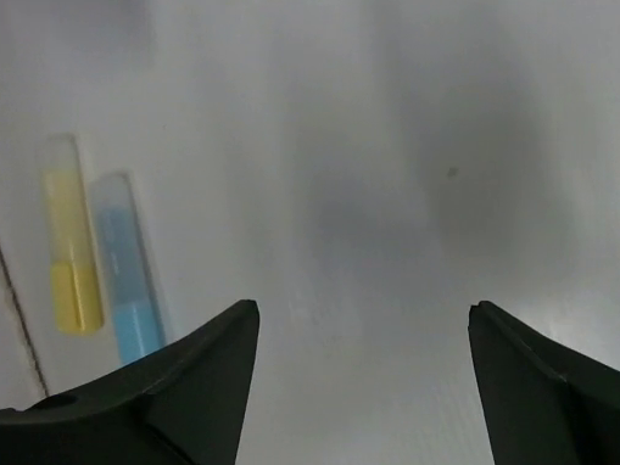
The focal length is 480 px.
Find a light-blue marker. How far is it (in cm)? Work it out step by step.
Pixel: (119, 239)
Edges: (103, 272), (146, 263)
Apparent size = √((146 - 103)² + (272 - 263)²) = 44 px
Physical size ≈ 2.6 cm
Depth = focal length · physical size / apparent size = 480 · 2.6 / 44 = 28.4 cm
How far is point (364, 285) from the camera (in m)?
0.250
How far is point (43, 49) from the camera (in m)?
0.280
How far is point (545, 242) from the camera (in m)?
0.228
